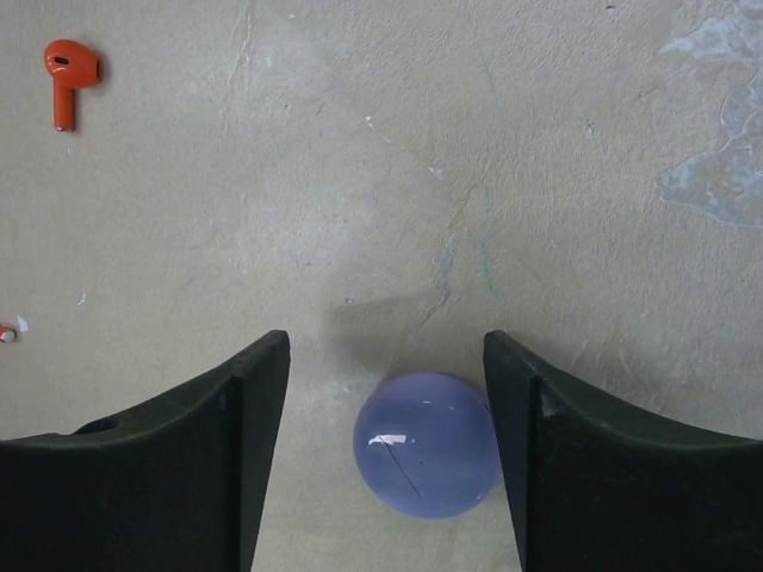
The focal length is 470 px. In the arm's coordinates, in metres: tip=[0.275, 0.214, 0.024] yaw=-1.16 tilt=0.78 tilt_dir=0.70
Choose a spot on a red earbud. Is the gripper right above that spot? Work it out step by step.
Red earbud: at (69, 62)
Where the gripper would land: (396, 332)
Gap right in the picture ≈ -0.112 m
Gap up in the picture ≈ 0.093 m
Picture right, in the arm's axes = (cos(yaw), sin(yaw)) = (cos(-1.16), sin(-1.16)) = (0.399, -0.917)
Picture up, in the arm's axes = (-sin(yaw), cos(yaw)) = (0.917, 0.399)
Move = gap right * picture right + gap up * picture up = -0.112 * (0.399, -0.917) + 0.093 * (0.917, 0.399) = (0.041, 0.140) m
Target = tip + move = (0.275, 0.214) + (0.041, 0.140) = (0.316, 0.354) m
Distance to move = sqrt(0.041^2 + 0.140^2) = 0.146 m
Lined up (within 0.02 m)? 0.146 >= 0.02, so no
